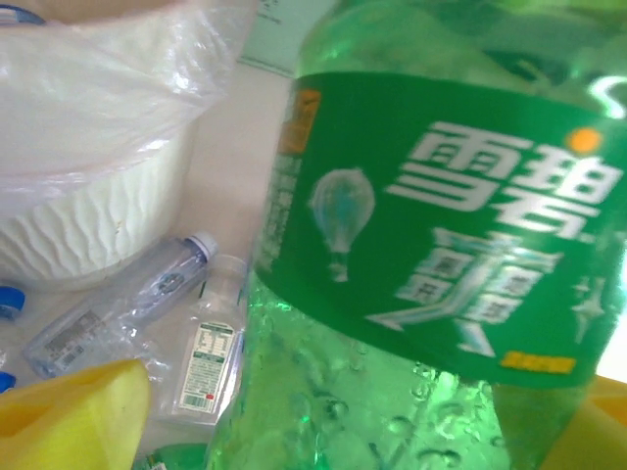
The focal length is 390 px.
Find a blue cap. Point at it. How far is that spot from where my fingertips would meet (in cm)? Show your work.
Where the fingertips would meet: pixel (320, 377), depth ≈ 9.4 cm
Blue cap: pixel (12, 298), depth ≈ 32.2 cm
Forward = object depth - fingertip depth = 32.2 - 9.4 = 22.8 cm
Right of the fingertips ≈ -25.7 cm
Down from the fingertips ≈ 1.9 cm
Total distance = √(forward² + right² + down²) = √(22.8² + (-25.7)² + 1.9²) = 34.4 cm
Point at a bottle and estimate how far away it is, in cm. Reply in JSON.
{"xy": [203, 391], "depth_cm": 31.2}
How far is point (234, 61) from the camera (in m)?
0.211
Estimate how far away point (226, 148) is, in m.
0.512
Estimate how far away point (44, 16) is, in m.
0.343
